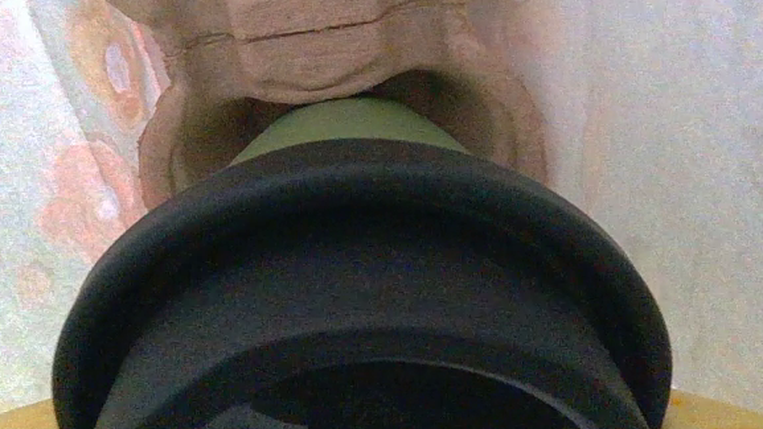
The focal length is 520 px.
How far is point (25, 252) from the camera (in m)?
0.200
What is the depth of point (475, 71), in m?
0.138
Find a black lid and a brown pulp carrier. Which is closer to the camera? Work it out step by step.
Black lid: at (362, 287), depth ≈ 5.2 cm
Brown pulp carrier: at (311, 9), depth ≈ 12.9 cm
Depths: 5.2 < 12.9
Closer to the camera: black lid
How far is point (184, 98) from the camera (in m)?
0.143
